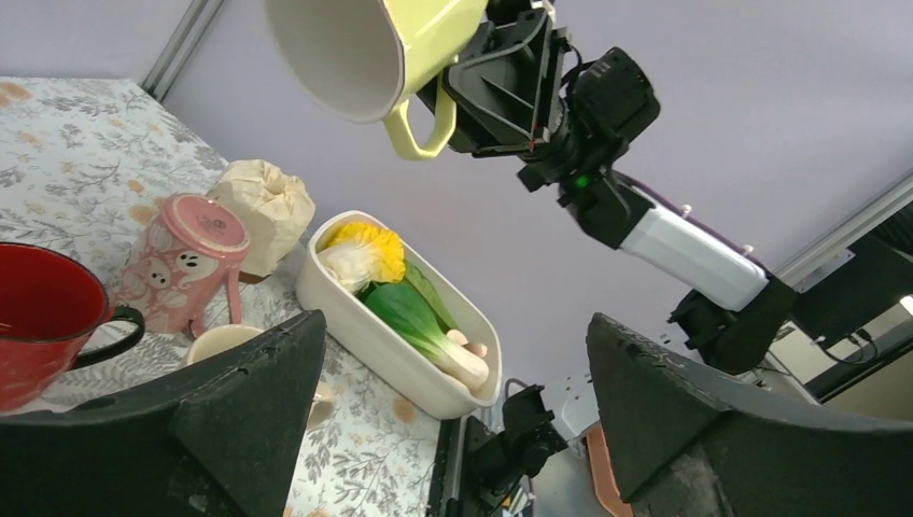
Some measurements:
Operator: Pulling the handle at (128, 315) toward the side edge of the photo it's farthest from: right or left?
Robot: right
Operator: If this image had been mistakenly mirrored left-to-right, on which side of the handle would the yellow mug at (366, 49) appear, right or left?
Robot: left
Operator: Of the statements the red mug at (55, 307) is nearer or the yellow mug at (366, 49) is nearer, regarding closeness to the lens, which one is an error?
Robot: the red mug is nearer
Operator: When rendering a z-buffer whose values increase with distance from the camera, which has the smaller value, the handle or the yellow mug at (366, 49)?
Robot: the yellow mug
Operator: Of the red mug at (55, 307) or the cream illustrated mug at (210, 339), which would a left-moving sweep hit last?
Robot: the red mug
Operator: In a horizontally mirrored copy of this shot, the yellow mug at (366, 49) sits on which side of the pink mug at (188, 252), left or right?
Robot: left
